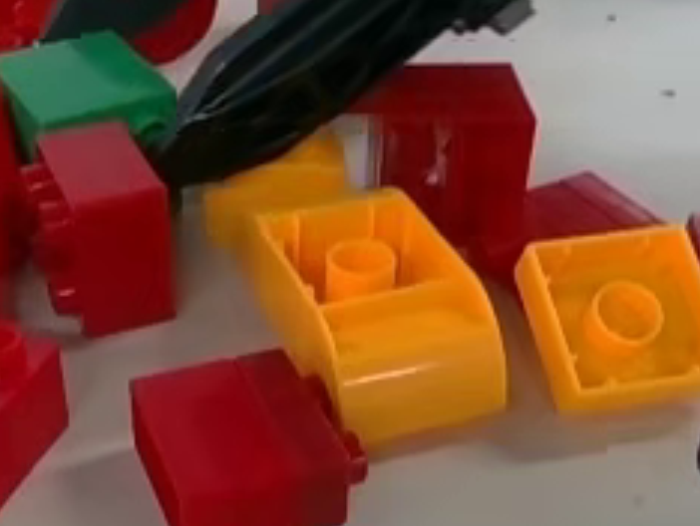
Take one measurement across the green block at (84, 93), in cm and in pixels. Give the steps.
Actual size ≈ 3.6 cm
Endpoints: (7, 101), (171, 85)
Apparent size = √((171 − 7)² + (101 − 85)²) = 165 px
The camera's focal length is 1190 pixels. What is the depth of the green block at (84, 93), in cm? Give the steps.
Distance from the camera = focal length × actual size / apparent size = 1190 × 3.6 / 165 = 26.0 cm
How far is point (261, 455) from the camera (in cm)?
19.3
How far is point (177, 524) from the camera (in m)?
0.19
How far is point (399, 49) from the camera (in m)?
0.24
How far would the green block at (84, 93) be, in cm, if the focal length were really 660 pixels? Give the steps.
Distance from the camera = focal length × actual size / apparent size = 660 × 3.6 / 165 = 14.4 cm
